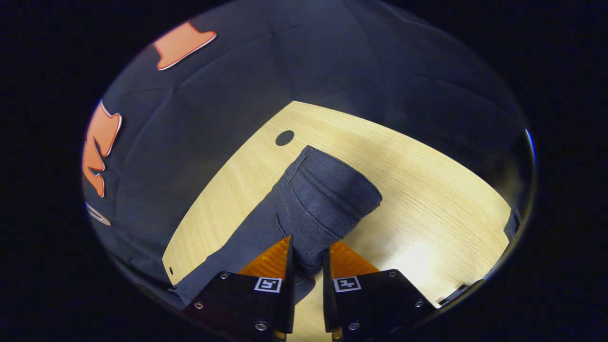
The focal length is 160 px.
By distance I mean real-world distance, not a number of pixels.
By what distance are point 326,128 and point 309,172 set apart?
0.224m

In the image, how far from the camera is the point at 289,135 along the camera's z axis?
388mm

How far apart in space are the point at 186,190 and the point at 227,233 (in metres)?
0.264

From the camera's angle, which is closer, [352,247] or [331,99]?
[352,247]

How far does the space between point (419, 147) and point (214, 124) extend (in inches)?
19.81

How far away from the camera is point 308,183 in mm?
157

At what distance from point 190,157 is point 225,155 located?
123 millimetres

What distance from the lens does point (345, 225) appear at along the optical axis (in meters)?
0.130

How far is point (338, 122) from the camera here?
34.2cm

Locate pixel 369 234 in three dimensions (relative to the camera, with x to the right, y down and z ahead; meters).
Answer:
(0.092, 0.097, 0.189)

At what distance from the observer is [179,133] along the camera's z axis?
0.296 metres

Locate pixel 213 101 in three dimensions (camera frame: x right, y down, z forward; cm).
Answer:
(-24.9, -22.5, 31.4)

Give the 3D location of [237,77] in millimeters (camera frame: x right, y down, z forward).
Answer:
(-189, -307, 310)

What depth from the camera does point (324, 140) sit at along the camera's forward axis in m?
0.327

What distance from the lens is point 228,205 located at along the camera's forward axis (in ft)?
1.126

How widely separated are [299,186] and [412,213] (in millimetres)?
171

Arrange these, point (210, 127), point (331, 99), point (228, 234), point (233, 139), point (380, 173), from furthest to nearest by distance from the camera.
point (331, 99) > point (233, 139) > point (210, 127) > point (228, 234) > point (380, 173)

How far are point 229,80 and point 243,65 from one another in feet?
0.212

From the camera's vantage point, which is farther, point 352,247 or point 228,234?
point 228,234

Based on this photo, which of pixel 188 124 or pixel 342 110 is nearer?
pixel 188 124

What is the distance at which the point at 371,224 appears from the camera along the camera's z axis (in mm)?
195

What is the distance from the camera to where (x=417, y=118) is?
55.7 cm

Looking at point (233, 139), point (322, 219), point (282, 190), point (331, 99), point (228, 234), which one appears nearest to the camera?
point (322, 219)
